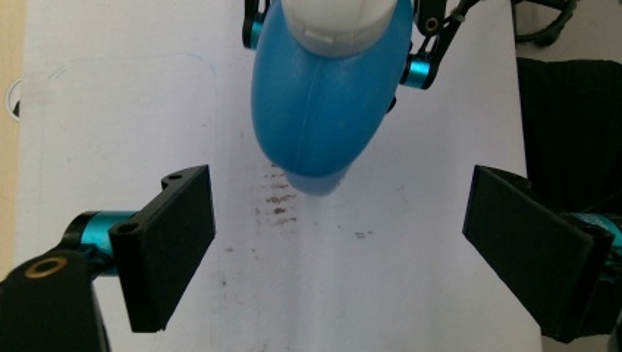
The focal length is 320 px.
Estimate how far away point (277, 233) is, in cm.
30.5
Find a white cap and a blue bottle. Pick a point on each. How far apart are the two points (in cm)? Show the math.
White cap: at (338, 27), depth ≈ 8.4 cm
Blue bottle: at (323, 97), depth ≈ 10.0 cm
Gap in the image plane ≈ 1.5 cm
Depth gap = 10.0 - 8.4 = 1.6 cm
Total distance = √(gap in the image plane² + depth gap²) = √(1.5² + 1.6²) = 2.2 cm
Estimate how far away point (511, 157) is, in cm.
30.4
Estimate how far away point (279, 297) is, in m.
0.300
